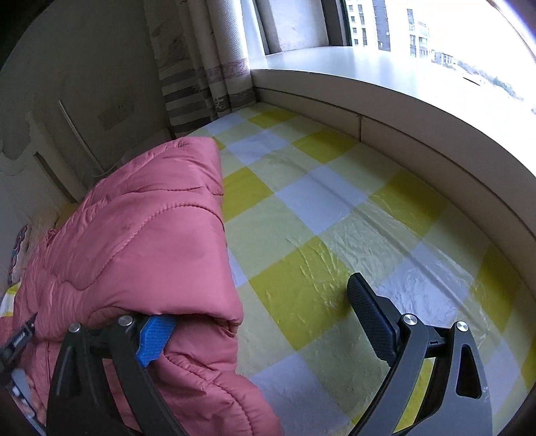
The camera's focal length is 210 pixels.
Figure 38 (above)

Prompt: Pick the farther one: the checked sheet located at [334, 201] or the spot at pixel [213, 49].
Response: the spot at pixel [213, 49]

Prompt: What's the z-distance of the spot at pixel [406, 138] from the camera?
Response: 6.2 in

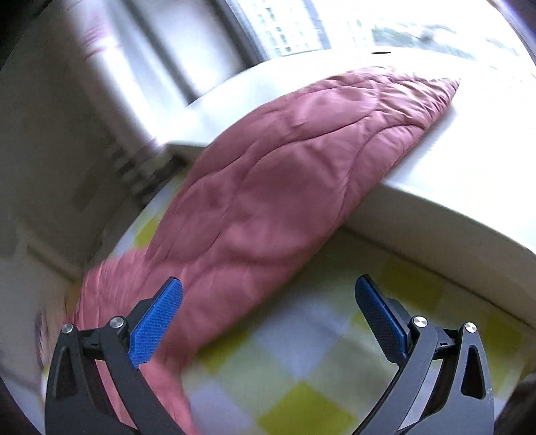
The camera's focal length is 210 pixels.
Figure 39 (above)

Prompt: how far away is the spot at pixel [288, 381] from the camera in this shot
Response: 4.3 in

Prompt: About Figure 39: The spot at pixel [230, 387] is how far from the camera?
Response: 4.7 in

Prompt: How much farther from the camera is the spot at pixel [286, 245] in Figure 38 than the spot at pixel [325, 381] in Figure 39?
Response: 2.1 in

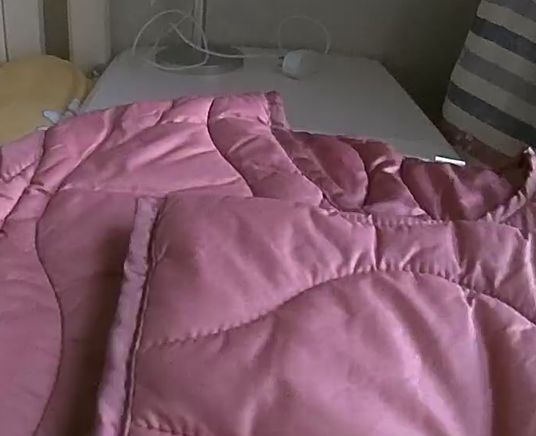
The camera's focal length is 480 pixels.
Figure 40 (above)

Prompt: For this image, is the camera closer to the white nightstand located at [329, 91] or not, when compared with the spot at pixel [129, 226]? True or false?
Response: false

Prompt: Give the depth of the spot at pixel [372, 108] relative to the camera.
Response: 30.5 in

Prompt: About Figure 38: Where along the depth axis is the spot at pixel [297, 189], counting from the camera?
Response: 7.4 in

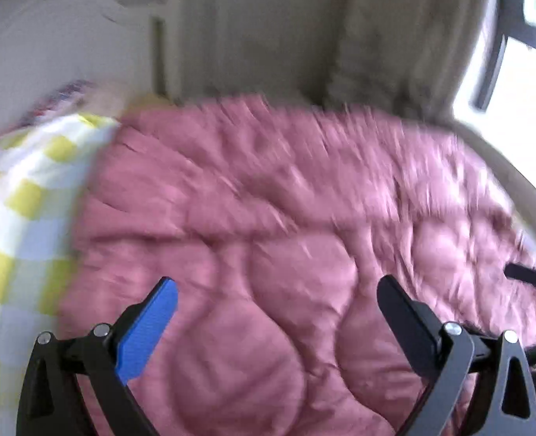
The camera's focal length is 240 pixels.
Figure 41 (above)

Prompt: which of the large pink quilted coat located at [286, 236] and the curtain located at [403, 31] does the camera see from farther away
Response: the curtain

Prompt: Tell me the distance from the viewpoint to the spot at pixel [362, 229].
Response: 7.2 in

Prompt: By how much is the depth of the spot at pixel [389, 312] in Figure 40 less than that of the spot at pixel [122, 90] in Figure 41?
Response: 26.6 in

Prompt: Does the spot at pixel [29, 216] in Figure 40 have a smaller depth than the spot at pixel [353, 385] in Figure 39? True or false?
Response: false

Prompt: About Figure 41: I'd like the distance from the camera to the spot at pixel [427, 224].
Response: 7.6 in

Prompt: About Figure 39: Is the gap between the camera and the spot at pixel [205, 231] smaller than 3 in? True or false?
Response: false

